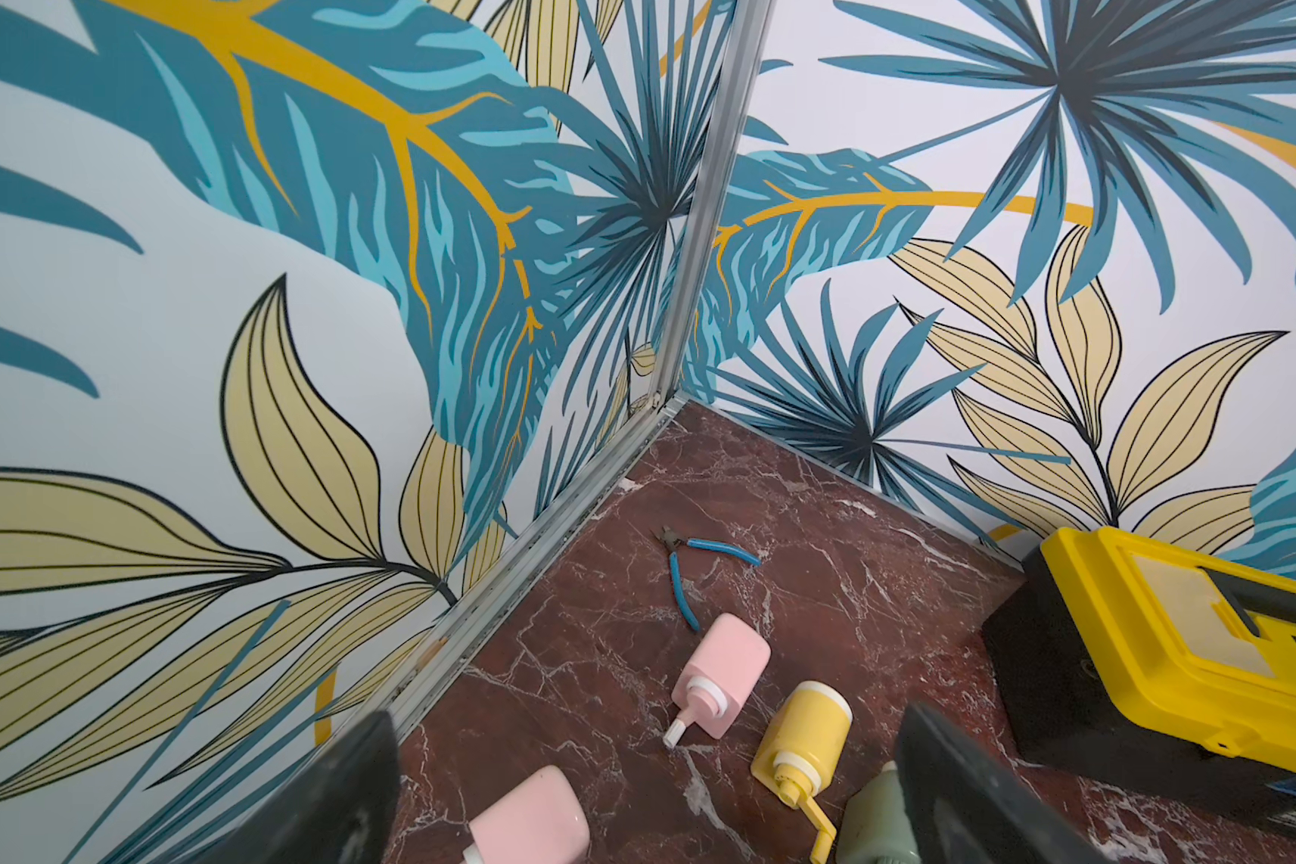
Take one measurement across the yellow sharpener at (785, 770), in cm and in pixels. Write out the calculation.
Real span ≈ 6.6 cm
Opposite edges: (752, 766), (832, 776)
Span in pixels = √((832 - 752)² + (776 - 766)²) = 81 px
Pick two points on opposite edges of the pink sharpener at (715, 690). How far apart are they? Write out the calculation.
Real span ≈ 5.3 cm
Opposite edges: (682, 671), (742, 706)
Span in pixels = √((742 - 682)² + (706 - 671)²) = 69 px
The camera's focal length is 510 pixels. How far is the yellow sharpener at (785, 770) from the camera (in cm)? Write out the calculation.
Distance = focal length · real span / span in pixels = 510 · 6.6 / 81 = 41.6 cm
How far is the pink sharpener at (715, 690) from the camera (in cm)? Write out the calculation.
Distance = focal length · real span / span in pixels = 510 · 5.3 / 69 = 39.2 cm
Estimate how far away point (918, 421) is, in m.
0.682
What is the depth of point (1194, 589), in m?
0.444
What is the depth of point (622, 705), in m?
0.458
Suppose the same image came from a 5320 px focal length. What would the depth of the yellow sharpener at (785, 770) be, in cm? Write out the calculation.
Distance = focal length · real span / span in pixels = 5320 · 6.6 / 81 = 433.5 cm
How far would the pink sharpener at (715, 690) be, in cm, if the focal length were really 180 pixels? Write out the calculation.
Distance = focal length · real span / span in pixels = 180 · 5.3 / 69 = 13.8 cm
